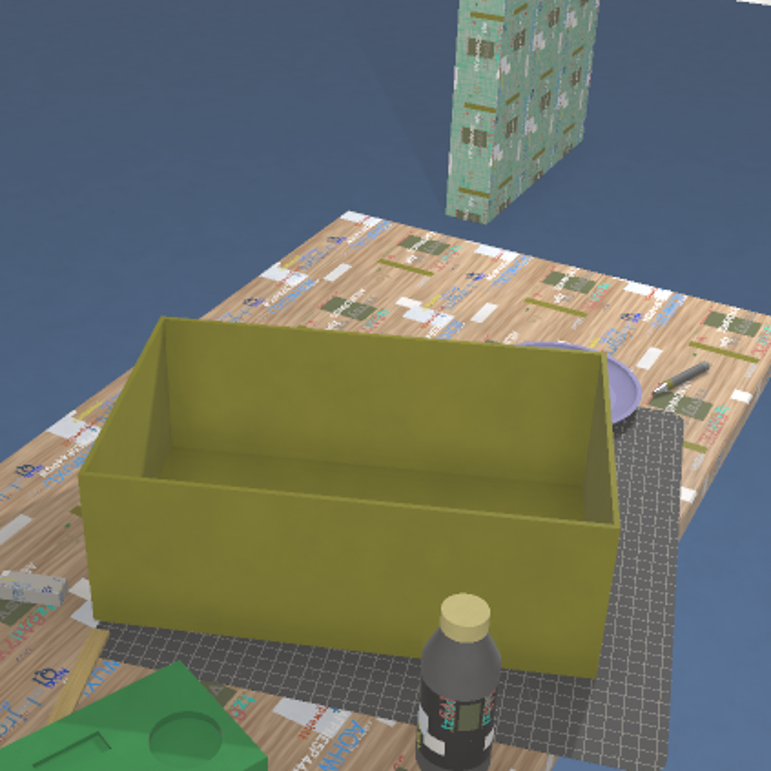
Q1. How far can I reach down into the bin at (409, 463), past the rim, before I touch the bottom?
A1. Roughly 13.2 centimetres.

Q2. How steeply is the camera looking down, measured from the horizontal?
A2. Roughly 32°.

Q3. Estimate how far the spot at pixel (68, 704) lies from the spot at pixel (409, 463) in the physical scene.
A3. Roughly 37.7 centimetres.

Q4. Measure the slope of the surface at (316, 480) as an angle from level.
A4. Roughly 0°.

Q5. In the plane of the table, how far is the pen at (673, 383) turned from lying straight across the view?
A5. Roughly 41°.

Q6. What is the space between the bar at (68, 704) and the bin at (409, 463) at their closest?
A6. Roughly 1.2 centimetres.

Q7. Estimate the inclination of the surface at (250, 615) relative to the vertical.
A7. Roughly 0°.

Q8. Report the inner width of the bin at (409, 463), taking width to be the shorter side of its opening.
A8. Roughly 22.2 centimetres.

